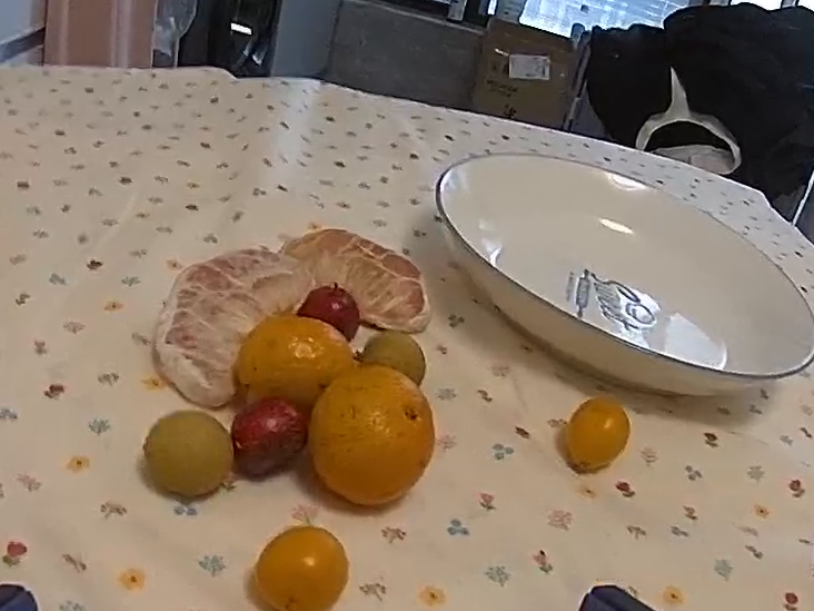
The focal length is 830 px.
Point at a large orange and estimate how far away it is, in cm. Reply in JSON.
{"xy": [371, 433], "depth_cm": 25.1}
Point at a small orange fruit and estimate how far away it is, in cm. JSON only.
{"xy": [301, 569], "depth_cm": 22.4}
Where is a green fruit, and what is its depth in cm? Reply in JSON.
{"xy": [188, 453], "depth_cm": 25.1}
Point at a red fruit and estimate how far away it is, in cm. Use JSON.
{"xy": [268, 433], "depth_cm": 26.2}
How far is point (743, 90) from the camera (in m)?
1.143
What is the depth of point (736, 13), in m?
1.178
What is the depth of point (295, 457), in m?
0.284
